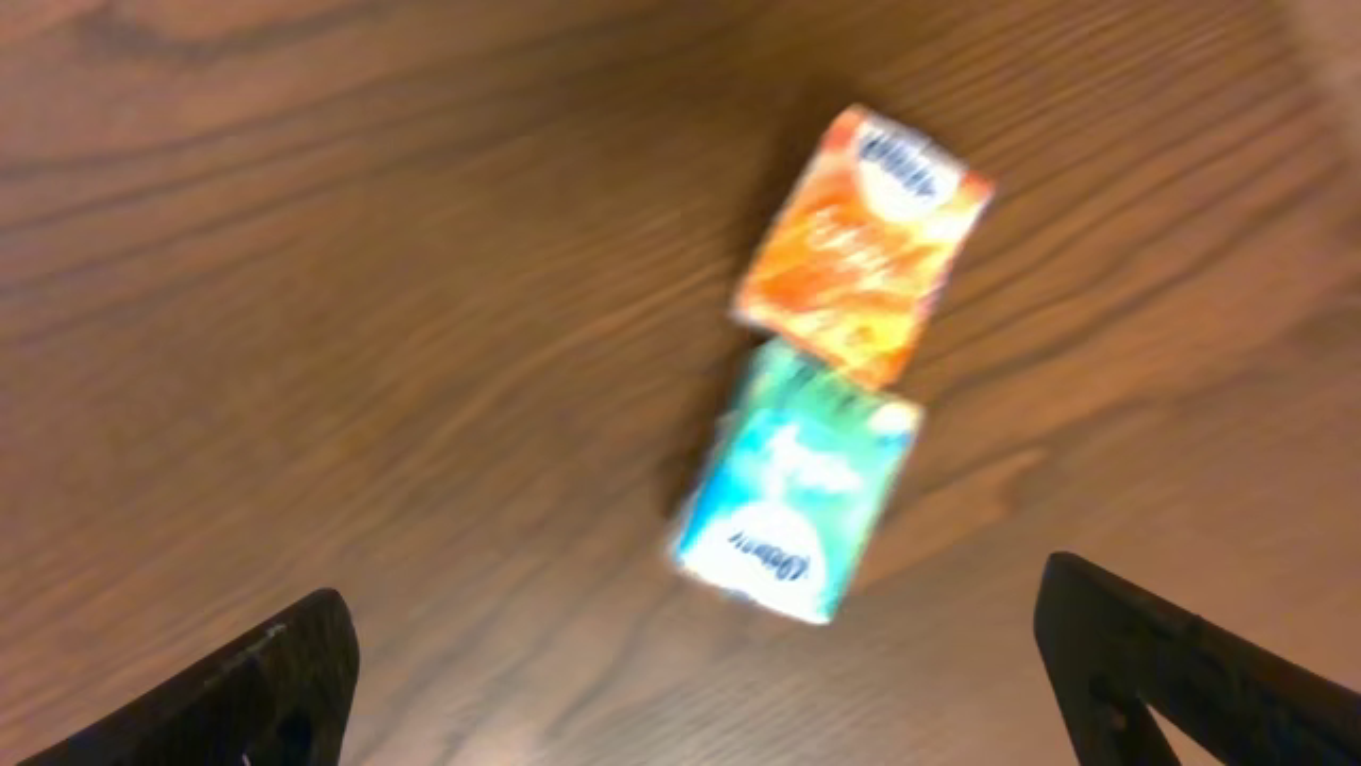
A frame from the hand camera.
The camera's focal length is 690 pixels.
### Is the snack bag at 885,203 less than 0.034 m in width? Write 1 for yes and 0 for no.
0

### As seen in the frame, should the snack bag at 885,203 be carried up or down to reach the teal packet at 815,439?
Down.

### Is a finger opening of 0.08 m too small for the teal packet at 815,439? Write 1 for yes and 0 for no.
0

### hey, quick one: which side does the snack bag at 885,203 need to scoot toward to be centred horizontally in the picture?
Left.

